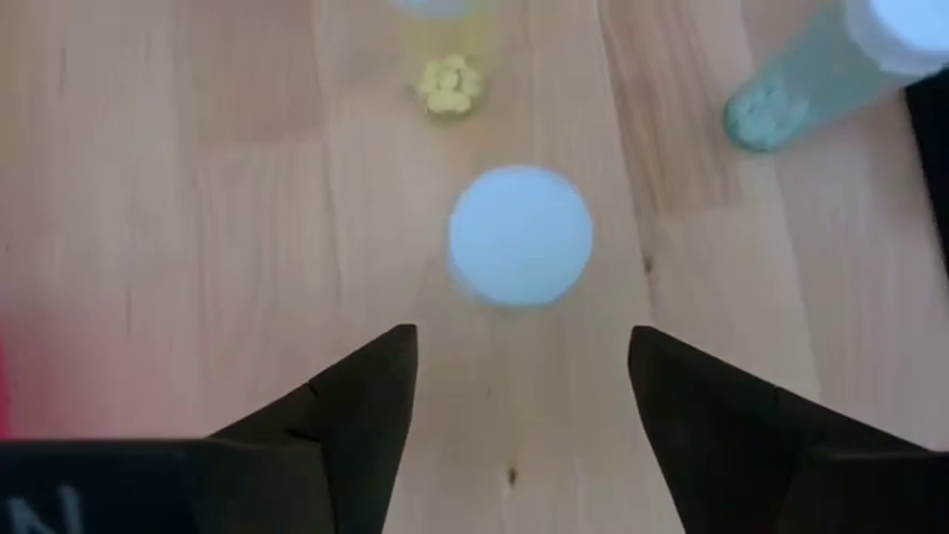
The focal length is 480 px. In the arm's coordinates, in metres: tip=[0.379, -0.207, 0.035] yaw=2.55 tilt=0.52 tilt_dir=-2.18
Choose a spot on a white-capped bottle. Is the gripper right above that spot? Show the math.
White-capped bottle: pixel (521, 236)
Going straight down, the gripper lands at: (511, 355)
Gap right in the picture ≈ -0.002 m
Gap up in the picture ≈ 0.021 m
Picture right, in the arm's axes = (cos(yaw), sin(yaw)) = (cos(2.55), sin(2.55)) = (-0.830, 0.558)
Picture up, in the arm's axes = (-sin(yaw), cos(yaw)) = (-0.558, -0.830)
Move = gap right × picture right + gap up × picture up = -0.002 × (-0.830, 0.558) + 0.021 × (-0.558, -0.830) = (-0.010, -0.019) m
New position = tip + move = (0.379, -0.207) + (-0.010, -0.019) = (0.369, -0.226) m
Distance to move = √((-0.010)² + (-0.019)²) = 0.021 m
Lined up (within 0.02 m)? 0.021 ≥ 0.02, so no
